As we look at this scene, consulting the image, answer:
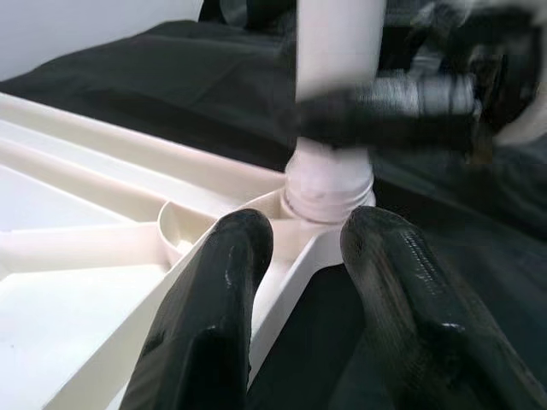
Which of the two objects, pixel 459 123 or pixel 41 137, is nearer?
pixel 459 123

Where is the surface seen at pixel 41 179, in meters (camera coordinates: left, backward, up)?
(0.182, -0.269, 0.019)

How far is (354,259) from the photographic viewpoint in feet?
0.28

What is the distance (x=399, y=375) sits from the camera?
6.3cm

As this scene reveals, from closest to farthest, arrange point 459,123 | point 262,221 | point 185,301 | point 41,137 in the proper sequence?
point 185,301 → point 262,221 → point 459,123 → point 41,137

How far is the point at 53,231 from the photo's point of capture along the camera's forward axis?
202 mm

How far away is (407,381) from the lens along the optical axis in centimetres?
6.2

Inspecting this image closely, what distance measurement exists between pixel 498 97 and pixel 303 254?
0.355 ft

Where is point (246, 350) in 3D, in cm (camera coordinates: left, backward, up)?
(0.6, -6.5, -2.7)

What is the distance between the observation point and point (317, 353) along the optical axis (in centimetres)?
17.3

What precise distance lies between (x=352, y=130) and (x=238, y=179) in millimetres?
105

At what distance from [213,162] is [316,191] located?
0.09 meters

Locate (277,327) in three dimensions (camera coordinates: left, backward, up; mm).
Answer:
(0, -171, -60)

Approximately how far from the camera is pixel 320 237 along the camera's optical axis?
18.1 cm

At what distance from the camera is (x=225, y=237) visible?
7.7 cm

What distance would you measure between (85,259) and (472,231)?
24.4cm

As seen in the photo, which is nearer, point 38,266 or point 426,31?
point 426,31

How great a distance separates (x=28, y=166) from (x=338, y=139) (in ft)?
0.84

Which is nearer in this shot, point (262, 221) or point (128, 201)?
point (262, 221)

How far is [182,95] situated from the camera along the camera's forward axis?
0.37 m

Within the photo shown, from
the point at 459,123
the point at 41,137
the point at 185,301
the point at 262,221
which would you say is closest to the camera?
the point at 185,301

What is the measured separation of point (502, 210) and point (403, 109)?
16.1 centimetres

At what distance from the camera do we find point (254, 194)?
0.22 metres
